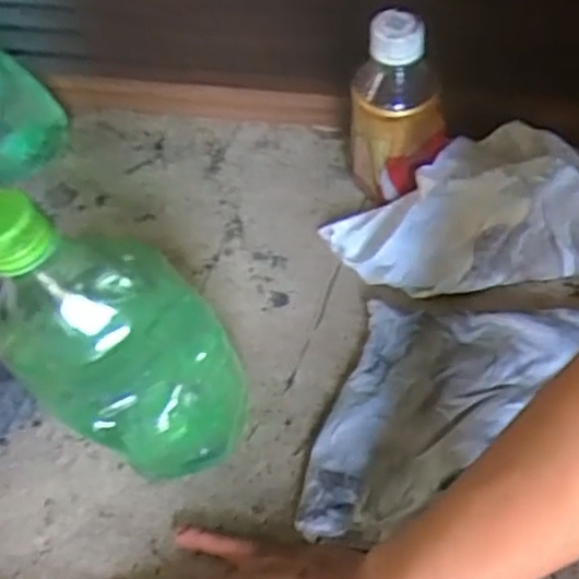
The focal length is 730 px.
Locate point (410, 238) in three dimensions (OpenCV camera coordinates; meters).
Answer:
(0.078, -0.033, 0.470)

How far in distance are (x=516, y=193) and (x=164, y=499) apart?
0.28 meters

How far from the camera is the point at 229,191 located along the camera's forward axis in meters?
0.56

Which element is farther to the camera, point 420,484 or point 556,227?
point 556,227

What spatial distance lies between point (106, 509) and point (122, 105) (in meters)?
0.35

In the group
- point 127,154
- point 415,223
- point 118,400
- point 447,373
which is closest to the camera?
point 118,400

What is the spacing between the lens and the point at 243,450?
17.08 inches

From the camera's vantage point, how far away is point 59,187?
1.951ft

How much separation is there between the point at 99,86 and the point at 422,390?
38.8 cm

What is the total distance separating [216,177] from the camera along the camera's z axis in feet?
1.89

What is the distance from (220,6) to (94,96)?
0.13m

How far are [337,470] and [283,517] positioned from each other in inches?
1.60

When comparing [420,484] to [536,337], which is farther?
[536,337]

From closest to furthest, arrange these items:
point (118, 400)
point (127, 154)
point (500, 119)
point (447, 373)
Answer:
point (118, 400) < point (447, 373) < point (500, 119) < point (127, 154)

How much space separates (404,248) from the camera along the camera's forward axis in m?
0.47

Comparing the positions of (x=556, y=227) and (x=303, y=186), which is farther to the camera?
(x=303, y=186)

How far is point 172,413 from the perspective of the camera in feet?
1.30

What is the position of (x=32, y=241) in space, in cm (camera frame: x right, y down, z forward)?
(-10.1, -1.8, 30.2)

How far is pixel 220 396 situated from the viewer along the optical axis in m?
0.41

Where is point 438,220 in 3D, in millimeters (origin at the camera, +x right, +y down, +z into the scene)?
(96, -45, 468)

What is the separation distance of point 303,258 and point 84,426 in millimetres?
195

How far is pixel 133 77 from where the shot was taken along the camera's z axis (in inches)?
24.56

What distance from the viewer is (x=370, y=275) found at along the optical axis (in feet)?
1.59
